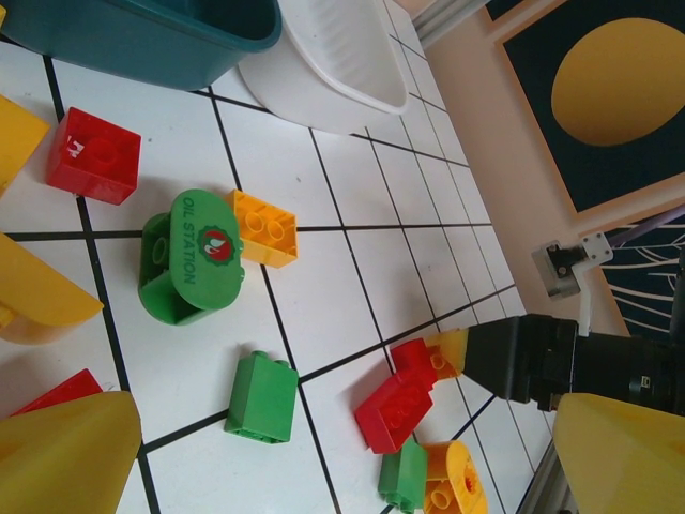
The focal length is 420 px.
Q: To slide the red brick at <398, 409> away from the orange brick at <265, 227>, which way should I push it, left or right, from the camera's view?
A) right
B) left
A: A
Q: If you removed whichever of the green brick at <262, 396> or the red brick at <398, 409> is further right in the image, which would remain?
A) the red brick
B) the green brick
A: B
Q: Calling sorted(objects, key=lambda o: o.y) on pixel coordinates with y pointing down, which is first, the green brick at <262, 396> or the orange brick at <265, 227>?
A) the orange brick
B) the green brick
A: A
